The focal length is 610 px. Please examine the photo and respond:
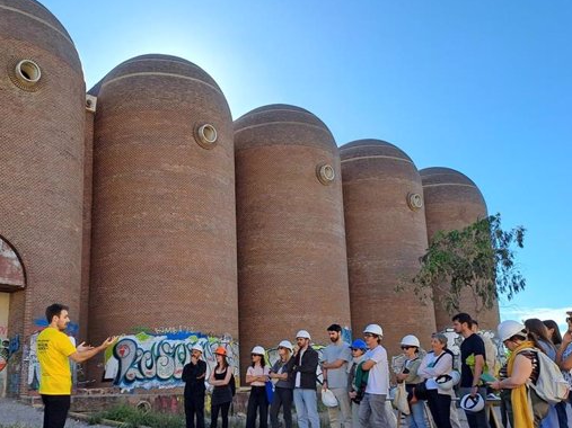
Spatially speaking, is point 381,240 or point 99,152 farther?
point 381,240

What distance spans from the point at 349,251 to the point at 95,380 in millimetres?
17916

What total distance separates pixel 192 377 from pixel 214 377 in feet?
1.35

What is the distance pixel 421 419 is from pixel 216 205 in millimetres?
18496

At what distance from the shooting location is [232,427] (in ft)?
42.7

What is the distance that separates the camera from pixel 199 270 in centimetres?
2512

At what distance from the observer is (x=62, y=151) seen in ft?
72.4

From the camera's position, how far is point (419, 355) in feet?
36.9

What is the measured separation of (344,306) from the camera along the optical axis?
3169 centimetres

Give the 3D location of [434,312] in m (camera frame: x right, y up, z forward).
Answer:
(9.54, -6.34, 39.62)

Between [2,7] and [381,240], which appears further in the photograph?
[381,240]

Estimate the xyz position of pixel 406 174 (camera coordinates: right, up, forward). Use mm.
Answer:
(7462, 2468, 38423)

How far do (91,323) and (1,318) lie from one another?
4456 millimetres

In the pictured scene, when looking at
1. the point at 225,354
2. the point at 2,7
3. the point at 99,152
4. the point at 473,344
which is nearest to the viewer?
the point at 473,344

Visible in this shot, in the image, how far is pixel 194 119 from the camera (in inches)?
1061

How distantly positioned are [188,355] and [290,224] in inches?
378

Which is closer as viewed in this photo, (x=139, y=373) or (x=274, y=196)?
(x=139, y=373)

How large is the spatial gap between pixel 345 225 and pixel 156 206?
15164mm

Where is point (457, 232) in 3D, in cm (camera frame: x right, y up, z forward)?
(932, -102, 3381)

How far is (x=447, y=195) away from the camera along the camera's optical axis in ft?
141

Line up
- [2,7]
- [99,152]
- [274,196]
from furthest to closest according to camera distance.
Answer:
[274,196], [99,152], [2,7]

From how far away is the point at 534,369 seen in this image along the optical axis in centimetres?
689

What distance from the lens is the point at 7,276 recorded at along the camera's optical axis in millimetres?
19623
